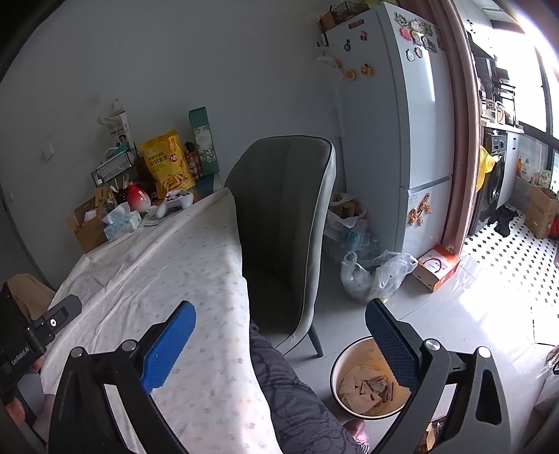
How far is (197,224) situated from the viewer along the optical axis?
1.830ft

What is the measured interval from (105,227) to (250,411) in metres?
0.803

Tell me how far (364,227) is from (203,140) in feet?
3.110

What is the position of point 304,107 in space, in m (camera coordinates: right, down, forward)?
(0.136, -0.726, 1.010)

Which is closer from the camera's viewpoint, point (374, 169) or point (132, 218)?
point (132, 218)

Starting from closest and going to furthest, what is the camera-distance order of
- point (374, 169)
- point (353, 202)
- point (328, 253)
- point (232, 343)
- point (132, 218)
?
point (232, 343) → point (132, 218) → point (374, 169) → point (353, 202) → point (328, 253)

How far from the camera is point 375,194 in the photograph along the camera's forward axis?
1049mm

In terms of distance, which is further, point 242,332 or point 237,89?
point 237,89

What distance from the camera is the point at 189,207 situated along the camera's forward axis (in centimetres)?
59.4

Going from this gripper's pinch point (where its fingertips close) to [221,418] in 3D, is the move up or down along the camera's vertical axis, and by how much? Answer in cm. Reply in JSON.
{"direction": "down", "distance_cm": 15.7}

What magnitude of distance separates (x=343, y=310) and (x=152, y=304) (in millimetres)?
949

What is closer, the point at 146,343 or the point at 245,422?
the point at 146,343

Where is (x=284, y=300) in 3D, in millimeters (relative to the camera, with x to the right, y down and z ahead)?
(15, 190, 652)

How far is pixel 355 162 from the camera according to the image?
1114 millimetres

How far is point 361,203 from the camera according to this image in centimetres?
120.5

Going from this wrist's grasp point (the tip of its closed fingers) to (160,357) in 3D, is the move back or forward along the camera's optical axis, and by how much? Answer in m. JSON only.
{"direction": "back", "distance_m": 0.062}

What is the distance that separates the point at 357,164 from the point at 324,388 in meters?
1.139

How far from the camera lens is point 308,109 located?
1.020 m

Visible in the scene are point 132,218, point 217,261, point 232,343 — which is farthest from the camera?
point 132,218

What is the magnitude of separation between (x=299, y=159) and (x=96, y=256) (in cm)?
73.0

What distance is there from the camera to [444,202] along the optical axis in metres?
0.940

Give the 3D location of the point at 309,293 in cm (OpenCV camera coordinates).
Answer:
(7.0, 12.5, 49.0)

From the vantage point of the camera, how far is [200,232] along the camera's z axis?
51.7cm

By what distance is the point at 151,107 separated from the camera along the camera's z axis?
0.805 metres

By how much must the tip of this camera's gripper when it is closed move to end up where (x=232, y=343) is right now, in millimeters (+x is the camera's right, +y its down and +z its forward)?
(-63, 99, 124)

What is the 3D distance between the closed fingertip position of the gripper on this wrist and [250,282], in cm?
63.5

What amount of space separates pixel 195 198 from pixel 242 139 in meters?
0.477
